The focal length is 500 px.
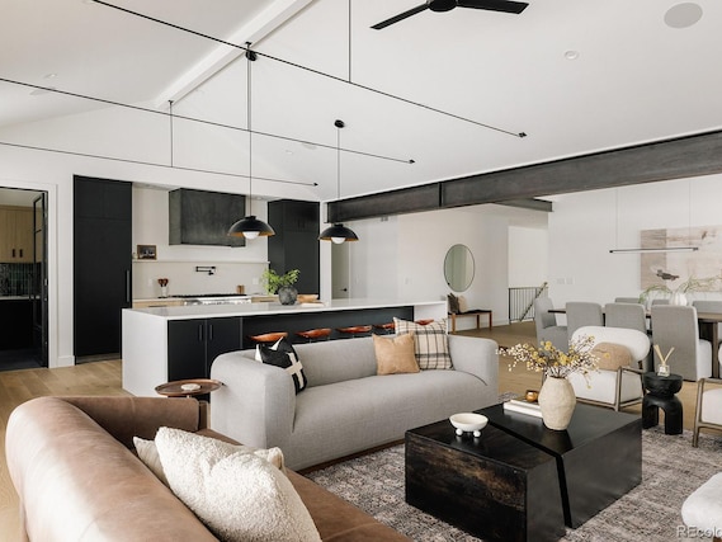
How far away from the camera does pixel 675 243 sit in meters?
7.81

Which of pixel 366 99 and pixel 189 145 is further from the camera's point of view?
pixel 189 145

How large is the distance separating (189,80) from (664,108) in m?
5.15

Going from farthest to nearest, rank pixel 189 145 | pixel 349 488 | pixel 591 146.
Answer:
pixel 189 145 > pixel 591 146 > pixel 349 488

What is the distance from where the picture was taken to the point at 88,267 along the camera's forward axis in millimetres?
6817

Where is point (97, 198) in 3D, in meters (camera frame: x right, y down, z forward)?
(-3.68, -1.01, 6.93)

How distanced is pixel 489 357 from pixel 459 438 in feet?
5.16

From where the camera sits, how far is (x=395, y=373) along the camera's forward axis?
400 centimetres

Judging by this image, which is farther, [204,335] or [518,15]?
[204,335]

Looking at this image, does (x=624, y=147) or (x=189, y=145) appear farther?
(x=189, y=145)

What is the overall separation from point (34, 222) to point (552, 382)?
24.3ft

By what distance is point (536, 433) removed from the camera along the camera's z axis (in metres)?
2.71

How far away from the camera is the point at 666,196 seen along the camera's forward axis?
793cm

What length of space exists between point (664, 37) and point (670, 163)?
1.74m

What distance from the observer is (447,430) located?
2.74 m

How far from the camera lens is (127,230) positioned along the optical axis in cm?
718

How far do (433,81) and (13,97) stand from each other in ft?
13.7

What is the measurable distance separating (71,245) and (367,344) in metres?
4.79

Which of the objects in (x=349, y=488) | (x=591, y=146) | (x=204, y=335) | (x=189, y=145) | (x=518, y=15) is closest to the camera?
(x=349, y=488)

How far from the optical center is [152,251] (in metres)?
7.91

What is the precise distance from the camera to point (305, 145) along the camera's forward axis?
7.57 metres

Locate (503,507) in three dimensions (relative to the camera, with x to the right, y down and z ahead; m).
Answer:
(0.64, 1.06, 2.27)

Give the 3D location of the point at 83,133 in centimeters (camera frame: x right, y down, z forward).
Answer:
(-383, -189, 684)
